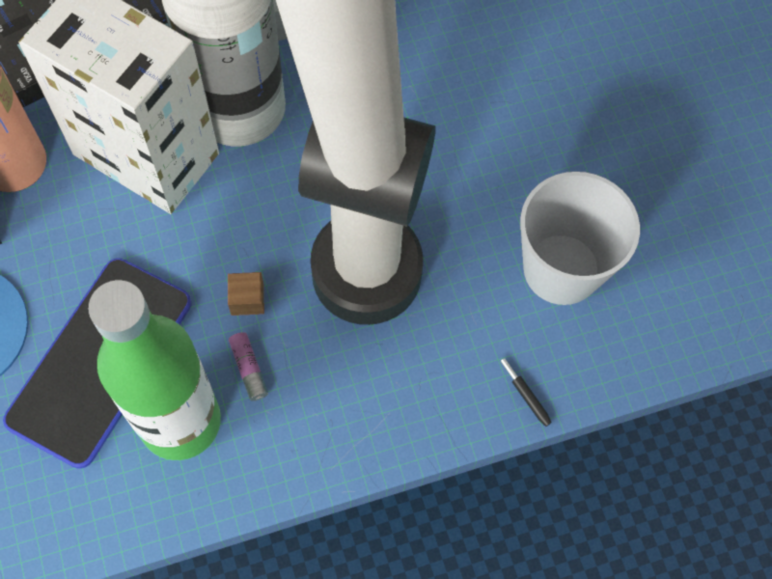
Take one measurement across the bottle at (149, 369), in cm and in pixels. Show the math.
Real span ≈ 5.8 cm
Edges: (105, 388), (195, 350)
Span in the image = √((195 - 105)² + (388 - 350)²) = 98 px
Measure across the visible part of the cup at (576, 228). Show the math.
Real span ≈ 9.1 cm
Edges: (525, 273), (621, 190)
Span in the image = √((621 - 525)² + (273 - 190)²) = 127 px
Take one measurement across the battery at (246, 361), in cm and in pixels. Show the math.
Real span ≈ 5.2 cm
Edges: (236, 334), (260, 399)
Span in the image = √((260 - 236)² + (399 - 334)²) = 69 px
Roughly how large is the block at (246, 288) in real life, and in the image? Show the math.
Real span ≈ 3.0 cm
Edges: (246, 273), (246, 314)
Span in the image = 314 - 273 = 41 px
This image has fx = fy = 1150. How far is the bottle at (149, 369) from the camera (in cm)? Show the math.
Distance = focal length · real span / span in the image = 1150 · 5.8 / 98 = 68.1 cm
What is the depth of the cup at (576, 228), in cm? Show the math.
Distance = focal length · real span / span in the image = 1150 · 9.1 / 127 = 82.4 cm
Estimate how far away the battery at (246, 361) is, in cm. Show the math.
Distance = focal length · real span / span in the image = 1150 · 5.2 / 69 = 86.7 cm
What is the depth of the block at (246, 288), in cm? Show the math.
Distance = focal length · real span / span in the image = 1150 · 3.0 / 41 = 84.1 cm
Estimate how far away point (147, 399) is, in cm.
69.2
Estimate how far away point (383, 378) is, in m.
0.85
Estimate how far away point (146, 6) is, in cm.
94.2
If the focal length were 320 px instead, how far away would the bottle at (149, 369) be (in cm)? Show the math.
Distance = focal length · real span / span in the image = 320 · 5.8 / 98 = 18.9 cm
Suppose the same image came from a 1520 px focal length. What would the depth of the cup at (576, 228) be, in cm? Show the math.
Distance = focal length · real span / span in the image = 1520 · 9.1 / 127 = 108.9 cm
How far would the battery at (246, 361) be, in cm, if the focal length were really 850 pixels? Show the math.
Distance = focal length · real span / span in the image = 850 · 5.2 / 69 = 64.1 cm
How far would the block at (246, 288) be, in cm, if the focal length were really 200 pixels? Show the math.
Distance = focal length · real span / span in the image = 200 · 3.0 / 41 = 14.6 cm
